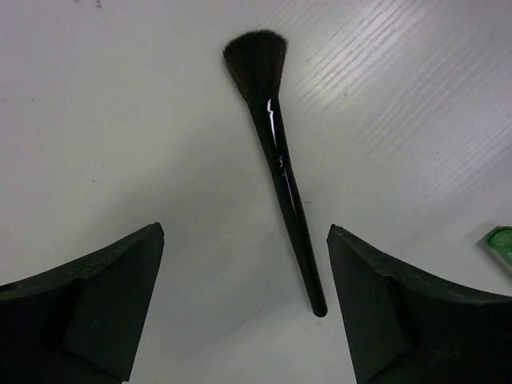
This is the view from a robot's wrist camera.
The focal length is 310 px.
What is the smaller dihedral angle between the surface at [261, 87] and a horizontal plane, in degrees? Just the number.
3
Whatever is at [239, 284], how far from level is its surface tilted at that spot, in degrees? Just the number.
0
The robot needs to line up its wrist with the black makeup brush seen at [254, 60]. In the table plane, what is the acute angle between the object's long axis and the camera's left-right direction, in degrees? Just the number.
80
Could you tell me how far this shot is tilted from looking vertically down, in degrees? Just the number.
14
